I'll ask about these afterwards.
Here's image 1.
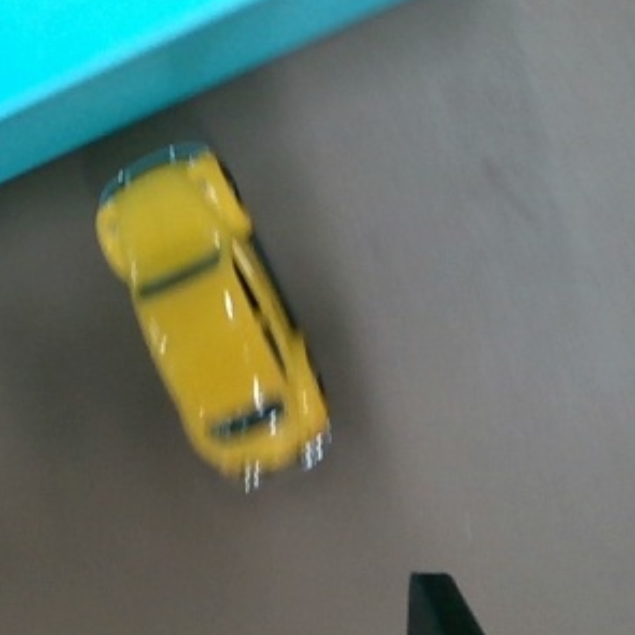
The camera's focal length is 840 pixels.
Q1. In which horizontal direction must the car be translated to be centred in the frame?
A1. right

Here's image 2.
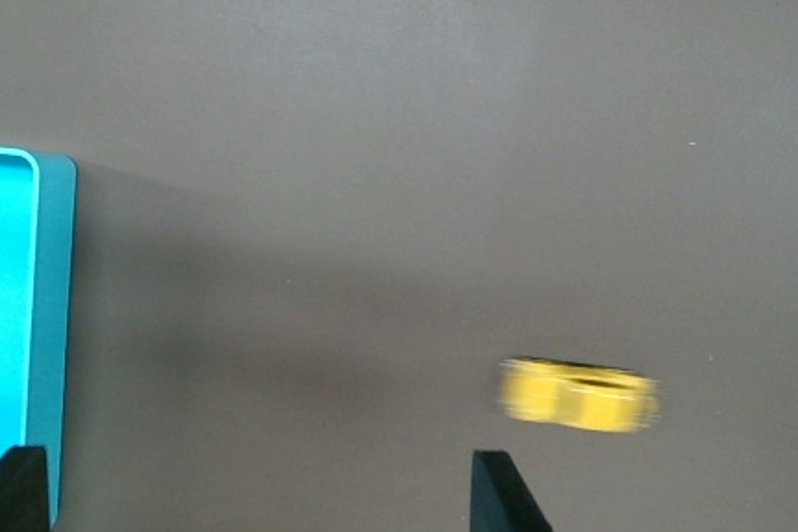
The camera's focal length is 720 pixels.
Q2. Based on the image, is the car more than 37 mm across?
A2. yes

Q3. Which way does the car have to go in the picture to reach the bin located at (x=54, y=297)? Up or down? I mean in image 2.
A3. up

